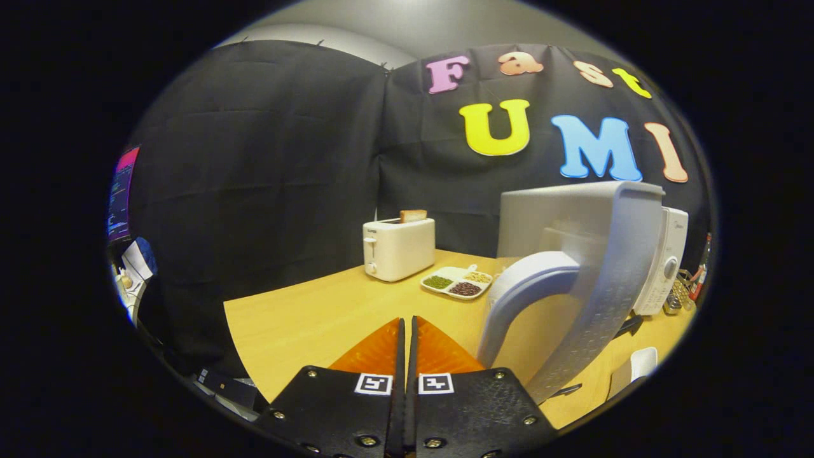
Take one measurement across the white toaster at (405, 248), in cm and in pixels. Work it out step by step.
Actual size ≈ 20.1 cm
Edges: (363, 250), (434, 248)
Size in pixels = √((434 - 363)² + (250 - 248)²) = 71 px
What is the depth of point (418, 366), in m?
0.083
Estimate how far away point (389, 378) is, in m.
0.066
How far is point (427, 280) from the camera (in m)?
0.485
